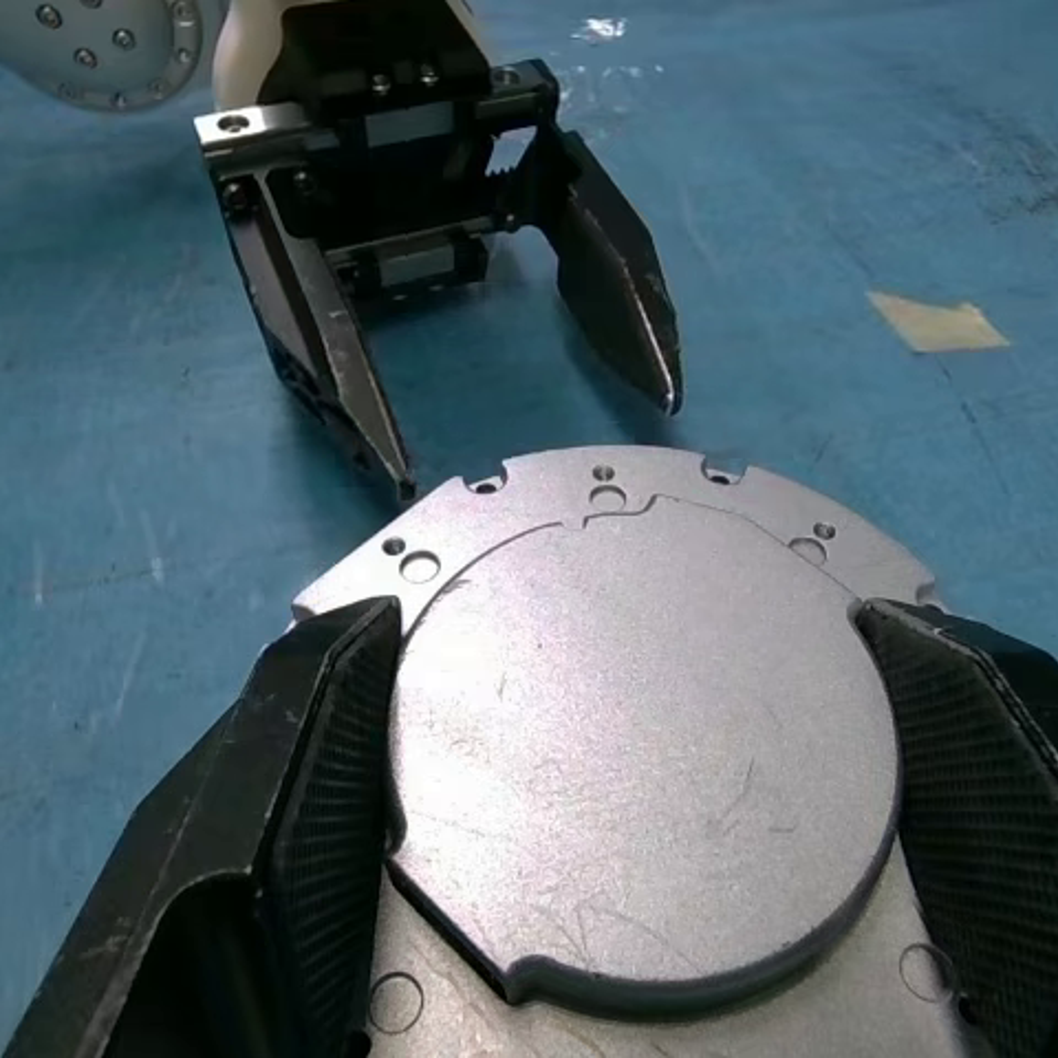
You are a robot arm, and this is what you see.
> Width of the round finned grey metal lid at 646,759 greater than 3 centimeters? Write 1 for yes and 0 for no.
1
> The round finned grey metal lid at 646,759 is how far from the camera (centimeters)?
8.7 centimeters.
